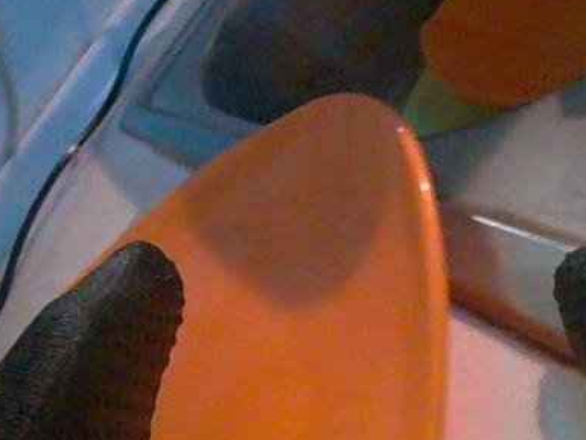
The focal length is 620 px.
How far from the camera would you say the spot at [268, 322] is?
About 17.5 cm
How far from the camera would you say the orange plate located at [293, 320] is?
About 16.6 cm
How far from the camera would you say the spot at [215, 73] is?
About 39.3 cm
